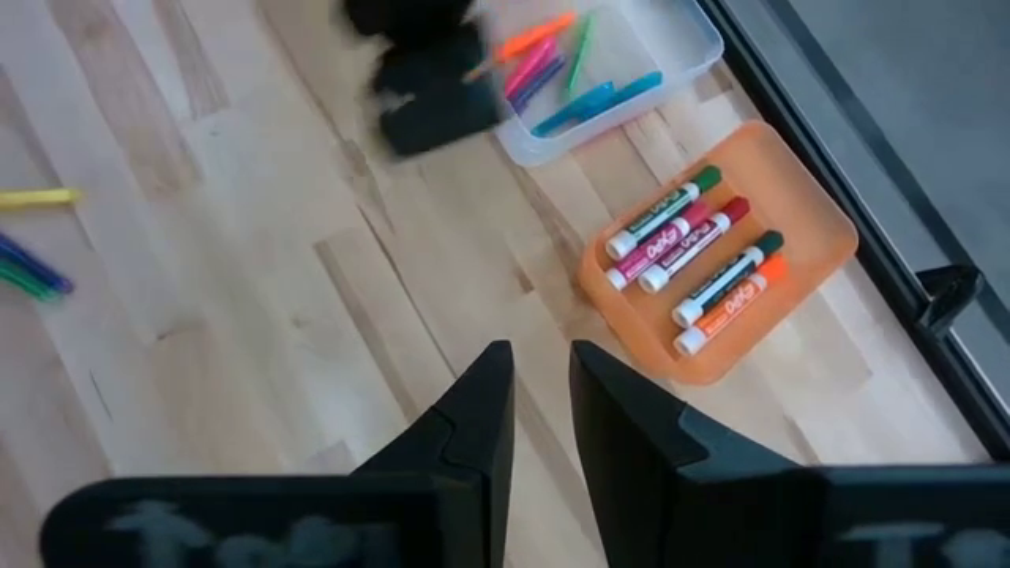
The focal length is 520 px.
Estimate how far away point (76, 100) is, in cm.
37.9
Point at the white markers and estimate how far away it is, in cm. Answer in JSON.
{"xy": [688, 253], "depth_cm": 40.8}
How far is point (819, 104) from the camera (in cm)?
156.5
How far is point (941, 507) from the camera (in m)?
0.04
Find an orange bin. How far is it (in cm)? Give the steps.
Position in the image: (821, 237)
Edge pixels: (619, 339), (813, 178)
Apparent size = sqrt((813 - 619)**2 + (339 - 178)**2) = 252 px
True size ~ 19.3 cm
Depth = focal length * true size / apparent size = 520 * 19.3 / 252 = 39.8 cm
